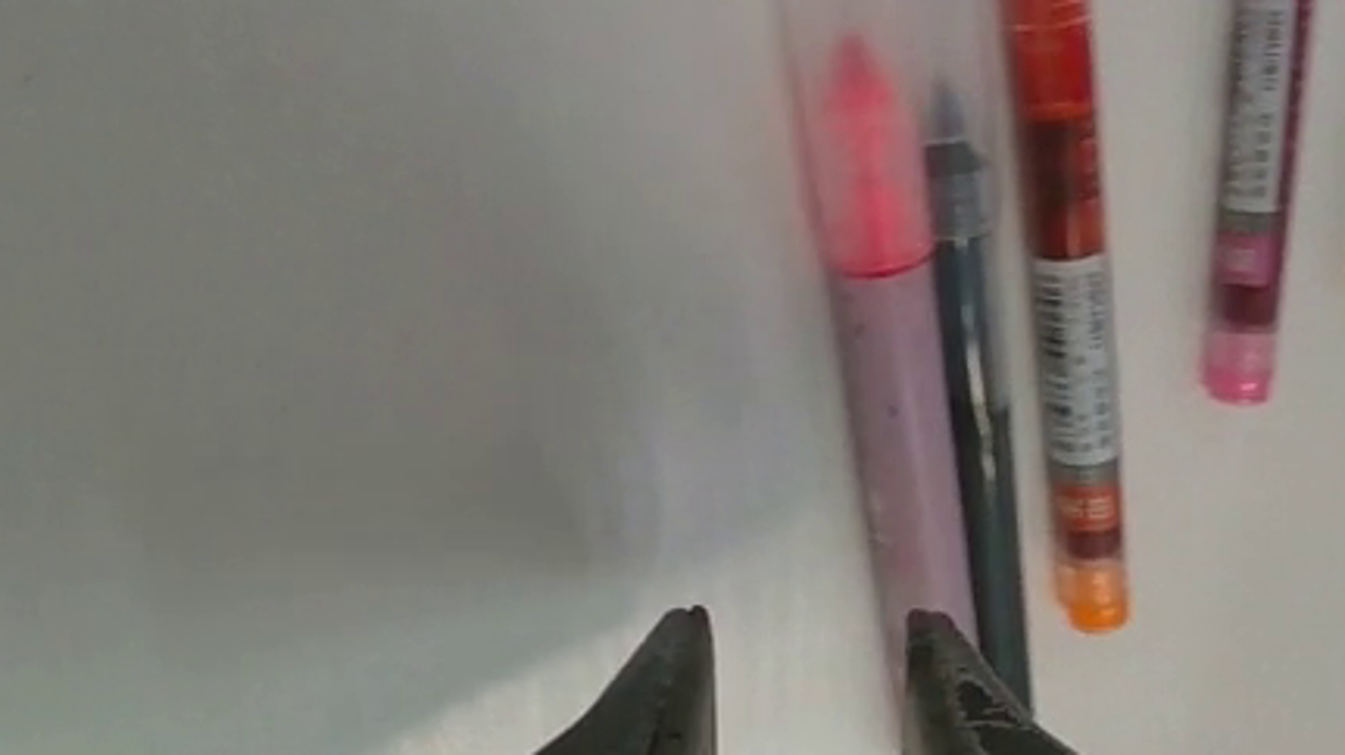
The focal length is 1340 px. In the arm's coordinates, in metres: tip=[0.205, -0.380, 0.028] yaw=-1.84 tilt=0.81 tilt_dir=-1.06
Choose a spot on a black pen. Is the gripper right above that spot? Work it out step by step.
Black pen: at (959, 185)
Spot straight below the gripper: (720, 591)
Gap right in the image ≈ 0.033 m
Gap up in the image ≈ 0.046 m
Image right, in the arm's axes = (cos(yaw), sin(yaw)) = (cos(-1.84), sin(-1.84)) = (-0.266, -0.964)
Image up, in the arm's axes = (-sin(yaw), cos(yaw)) = (0.964, -0.266)
Move = gap right × image right + gap up × image up = 0.033 × (-0.266, -0.964) + 0.046 × (0.964, -0.266) = (0.036, -0.044) m
Goal = tip + move = (0.205, -0.380) + (0.036, -0.044) = (0.241, -0.424) m
Length of the move = √(0.036² + (-0.044)²) = 0.057 m
Lined up (within 0.02 m)? 0.057 ≥ 0.02, so no
